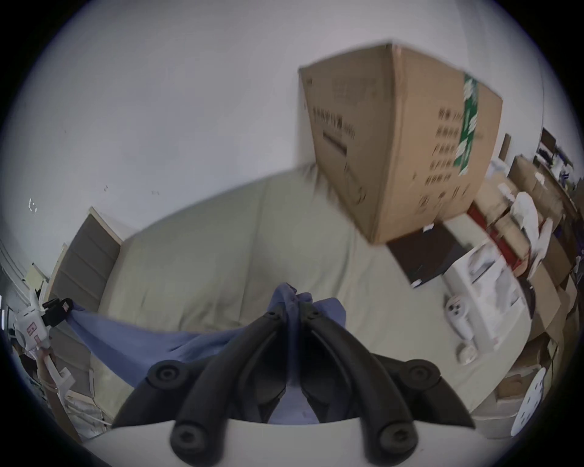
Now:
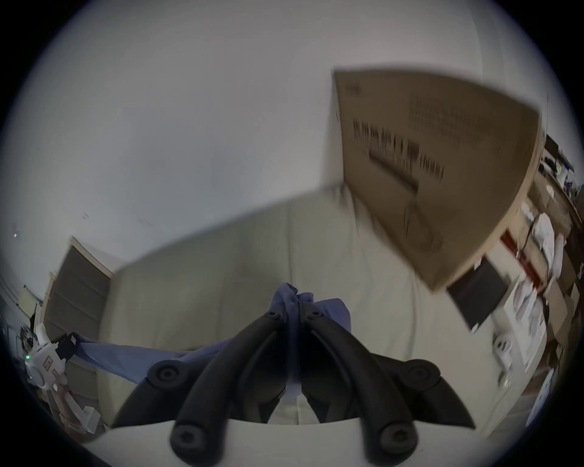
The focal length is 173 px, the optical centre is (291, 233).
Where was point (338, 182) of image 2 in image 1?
[311, 162]
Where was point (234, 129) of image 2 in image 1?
[224, 122]
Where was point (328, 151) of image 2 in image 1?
[300, 137]
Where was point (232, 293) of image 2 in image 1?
[211, 238]
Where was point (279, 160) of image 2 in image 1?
[259, 144]
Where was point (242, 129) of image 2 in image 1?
[230, 122]
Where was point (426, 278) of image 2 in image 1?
[365, 232]
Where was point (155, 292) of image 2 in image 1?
[157, 245]
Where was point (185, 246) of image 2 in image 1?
[185, 212]
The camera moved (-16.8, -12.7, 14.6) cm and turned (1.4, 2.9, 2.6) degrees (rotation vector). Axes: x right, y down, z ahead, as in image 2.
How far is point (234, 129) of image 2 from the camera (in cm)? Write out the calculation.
Match in image 1: (224, 122)
Lens distortion: too large to triangulate
Depth ≈ 48.9 cm
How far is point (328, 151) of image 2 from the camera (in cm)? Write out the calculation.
Match in image 1: (300, 137)
Lens distortion: too large to triangulate
Depth ≈ 63.8 cm
